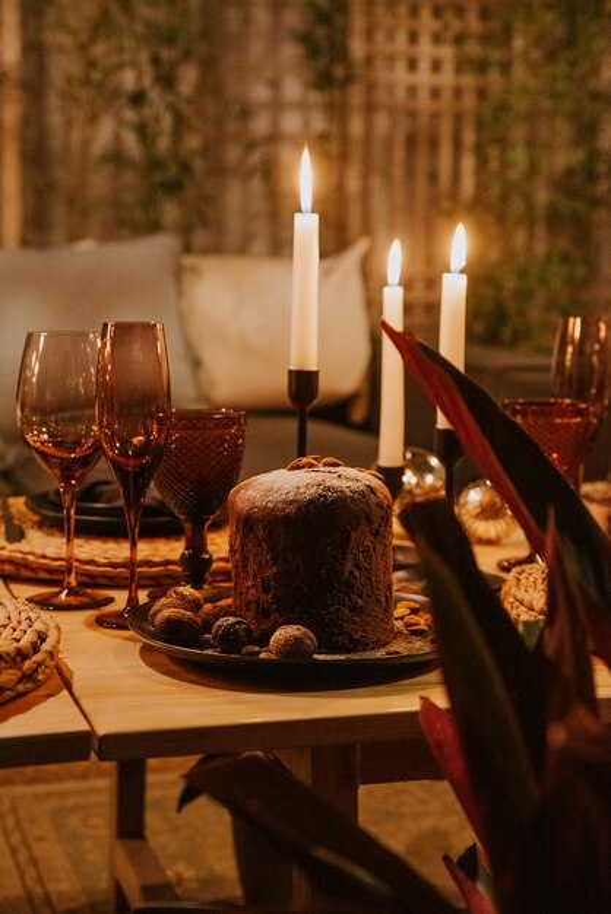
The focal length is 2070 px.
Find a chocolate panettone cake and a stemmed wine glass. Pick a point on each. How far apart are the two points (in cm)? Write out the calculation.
Chocolate panettone cake: pixel (315, 554), depth ~ 166.5 cm
Stemmed wine glass: pixel (133, 424), depth ~ 177.8 cm
Difference in the image plane ~ 18.8 cm
Depth difference = 177.8 - 166.5 = 11.3 cm
Straight-line distance = sqrt(difference in the image plane**2 + depth difference**2) = sqrt(18.8**2 + 11.3**2) = 21.9 cm
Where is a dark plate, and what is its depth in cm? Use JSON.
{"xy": [300, 667], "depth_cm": 160.8}
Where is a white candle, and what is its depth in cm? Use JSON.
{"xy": [392, 371], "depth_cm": 202.7}
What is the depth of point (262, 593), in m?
1.70
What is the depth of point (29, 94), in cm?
580.5
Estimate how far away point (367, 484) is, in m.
1.69
